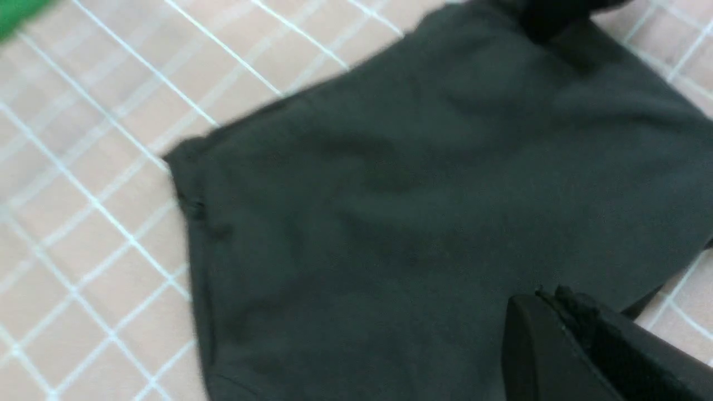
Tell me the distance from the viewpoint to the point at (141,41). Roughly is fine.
~15 inches
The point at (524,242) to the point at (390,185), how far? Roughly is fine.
~3 inches
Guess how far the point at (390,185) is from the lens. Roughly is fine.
~12 inches
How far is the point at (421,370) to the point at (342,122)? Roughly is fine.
~6 inches
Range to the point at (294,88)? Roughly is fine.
~14 inches
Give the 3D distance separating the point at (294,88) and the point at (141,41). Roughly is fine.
~5 inches
